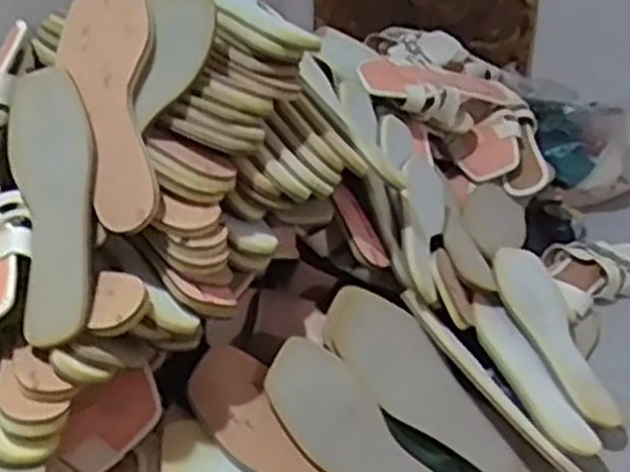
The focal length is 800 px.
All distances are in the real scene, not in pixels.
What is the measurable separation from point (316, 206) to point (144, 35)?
0.20 m

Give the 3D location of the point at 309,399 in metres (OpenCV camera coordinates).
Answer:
(-0.004, 0.143, 0.697)

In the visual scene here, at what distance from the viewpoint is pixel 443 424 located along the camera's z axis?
2.375 ft

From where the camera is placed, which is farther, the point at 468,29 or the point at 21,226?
the point at 468,29

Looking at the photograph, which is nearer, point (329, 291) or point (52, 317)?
point (52, 317)

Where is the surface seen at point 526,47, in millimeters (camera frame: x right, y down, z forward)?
(316, -281, 1210)

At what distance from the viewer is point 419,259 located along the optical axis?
78.0 cm

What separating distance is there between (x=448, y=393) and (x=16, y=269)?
15.17 inches

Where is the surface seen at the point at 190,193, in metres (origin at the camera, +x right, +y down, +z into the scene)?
(-0.100, -0.034, 0.641)

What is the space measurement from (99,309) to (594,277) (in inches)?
24.36

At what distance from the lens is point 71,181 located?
61.9 cm

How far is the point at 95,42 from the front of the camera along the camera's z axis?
66.4 centimetres

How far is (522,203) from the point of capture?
1.02 m

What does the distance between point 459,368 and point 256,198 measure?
0.24 metres

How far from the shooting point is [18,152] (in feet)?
2.13

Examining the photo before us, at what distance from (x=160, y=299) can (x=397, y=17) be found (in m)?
0.77

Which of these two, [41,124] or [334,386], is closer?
[41,124]

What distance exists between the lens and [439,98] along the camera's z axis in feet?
3.15

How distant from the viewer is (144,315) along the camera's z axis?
59.7 centimetres

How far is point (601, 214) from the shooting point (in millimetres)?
1060

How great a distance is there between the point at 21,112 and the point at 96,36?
87 mm

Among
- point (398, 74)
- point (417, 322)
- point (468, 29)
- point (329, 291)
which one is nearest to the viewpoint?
point (417, 322)

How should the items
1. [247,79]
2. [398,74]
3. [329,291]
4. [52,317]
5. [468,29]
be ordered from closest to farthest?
[52,317] < [247,79] < [329,291] < [398,74] < [468,29]
